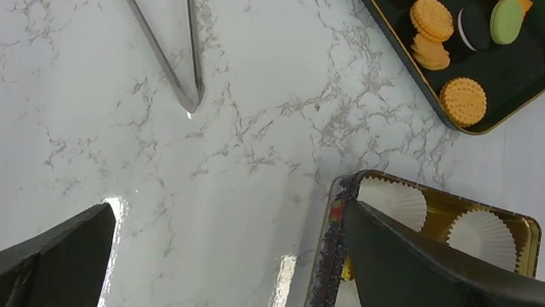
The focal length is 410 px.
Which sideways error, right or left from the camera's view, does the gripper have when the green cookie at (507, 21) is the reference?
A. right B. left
B
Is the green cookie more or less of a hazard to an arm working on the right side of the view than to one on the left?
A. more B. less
A
